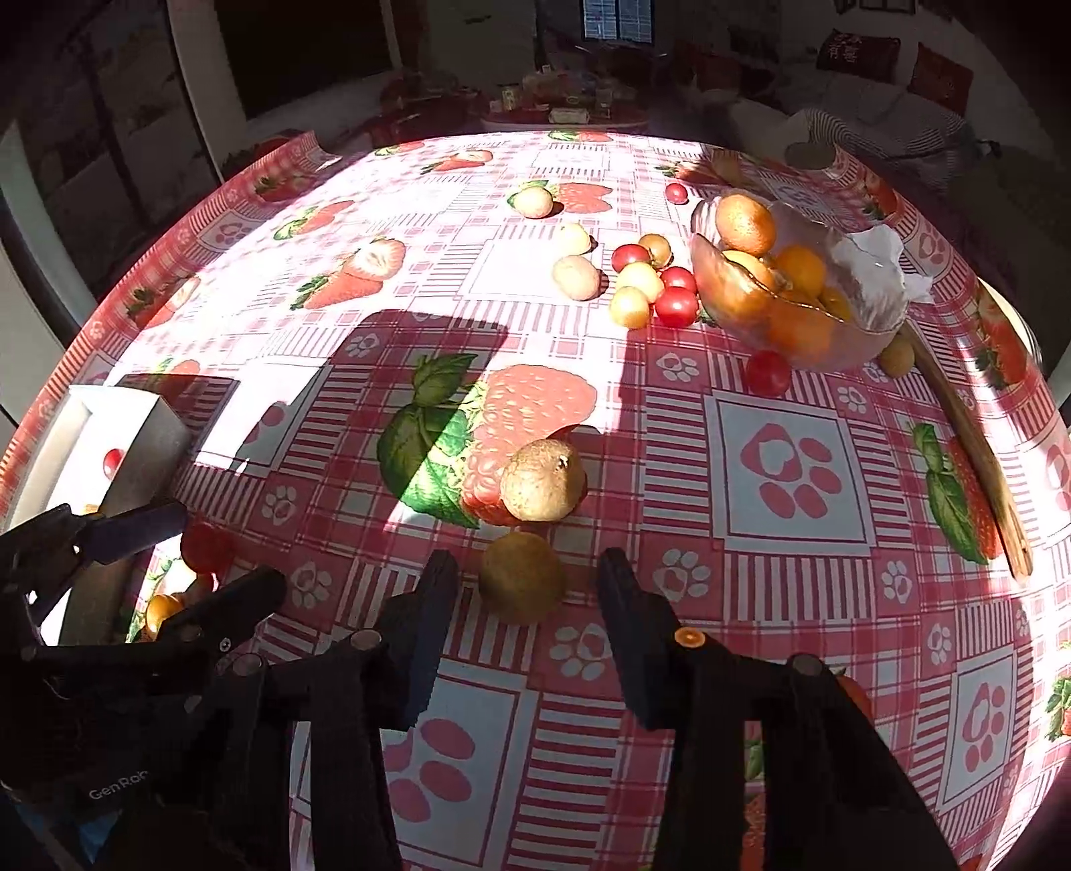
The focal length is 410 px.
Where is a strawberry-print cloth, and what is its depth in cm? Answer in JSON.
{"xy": [790, 470], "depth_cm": 13.8}
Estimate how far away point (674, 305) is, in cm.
17.4
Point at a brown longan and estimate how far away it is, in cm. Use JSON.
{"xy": [523, 577], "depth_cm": 10.9}
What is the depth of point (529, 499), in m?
0.12
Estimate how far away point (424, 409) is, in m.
0.17
